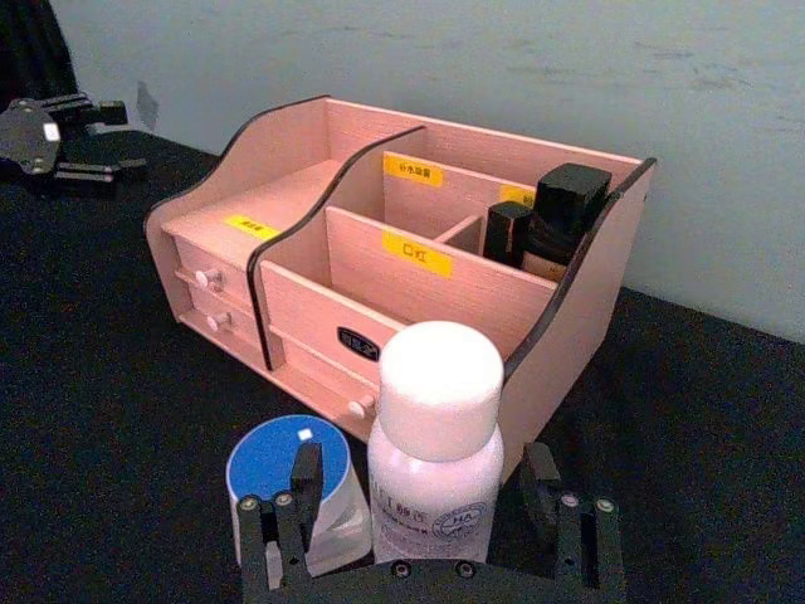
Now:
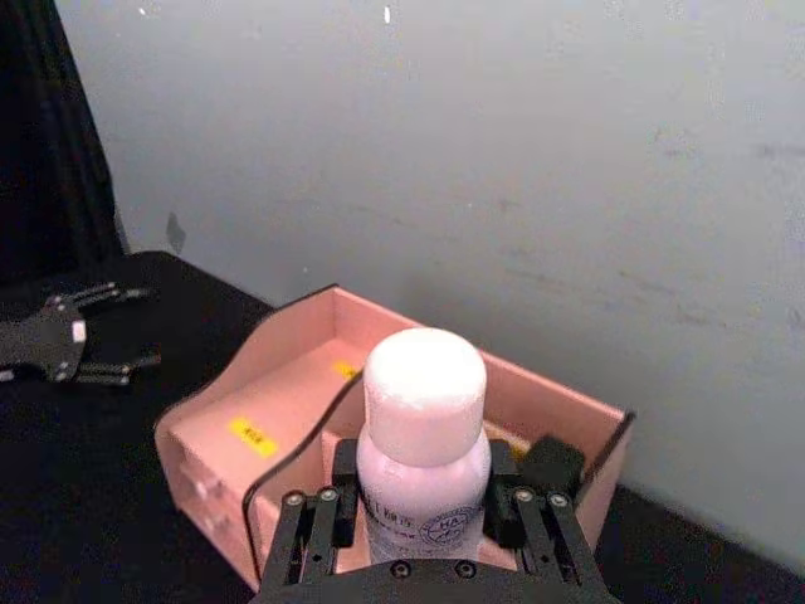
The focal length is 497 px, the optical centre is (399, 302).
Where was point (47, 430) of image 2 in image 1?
[30, 270]
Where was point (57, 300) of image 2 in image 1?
[22, 103]
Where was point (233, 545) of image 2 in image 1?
[241, 345]
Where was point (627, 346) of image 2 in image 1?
[637, 131]
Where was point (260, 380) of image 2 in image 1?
[254, 189]
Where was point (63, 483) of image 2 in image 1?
[54, 309]
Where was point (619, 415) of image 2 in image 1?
[639, 162]
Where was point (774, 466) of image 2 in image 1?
[785, 235]
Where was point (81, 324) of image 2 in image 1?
[53, 126]
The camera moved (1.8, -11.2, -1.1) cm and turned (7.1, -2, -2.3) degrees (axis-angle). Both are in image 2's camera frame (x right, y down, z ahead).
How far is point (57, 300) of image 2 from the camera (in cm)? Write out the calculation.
In image 1: (22, 103)
Lens distortion: small
Corrected for the turn = (22, 103) rotated by (-7.1, 2, 2.3) degrees = (70, 162)
Disparity in y = 162 - 300 = -138 px
Pixels from centre = 162 - 302 = -140 px
Depth = (focal length × move down - pixels from centre × move ahead) / disparity = (497 × (-11.2) - (-140) × (-1.1)) / (-138) = (-5566.4 - 154) / (-138) = -5720.4 / (-138) = 41.5 cm
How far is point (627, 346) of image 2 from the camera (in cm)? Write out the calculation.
In image 1: (637, 131)
Lens distortion: small
Corrected for the turn = (637, 131) rotated by (-7.1, 2, 2.3) degrees = (656, 205)
Disparity in y = 205 - 346 = -141 px
Pixels from centre = 205 - 302 = -97 px
Depth = (focal length × move down - pixels from centre × move ahead) / disparity = (497 × (-11.2) - (-97) × (-1.1)) / (-141) = (-5566.4 - 106.7) / (-141) = -5673.1 / (-141) = 40.2 cm
